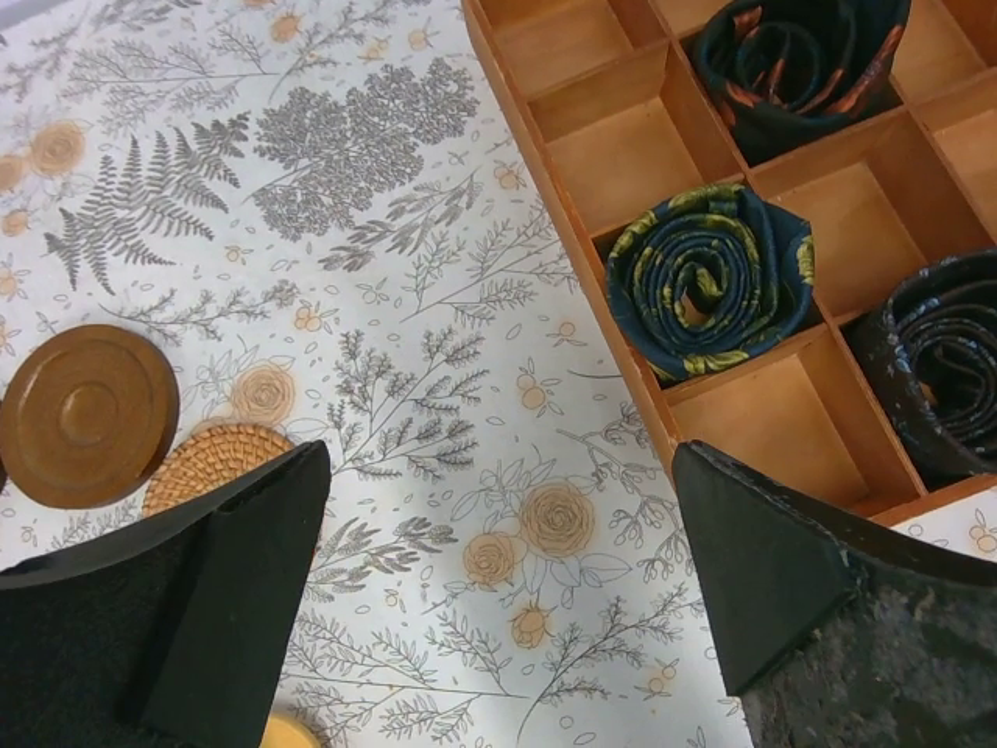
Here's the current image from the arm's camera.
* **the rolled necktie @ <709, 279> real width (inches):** 4
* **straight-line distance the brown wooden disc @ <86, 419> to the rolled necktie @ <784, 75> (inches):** 17
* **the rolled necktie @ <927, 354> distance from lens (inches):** 11
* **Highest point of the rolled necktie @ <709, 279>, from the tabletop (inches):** 3
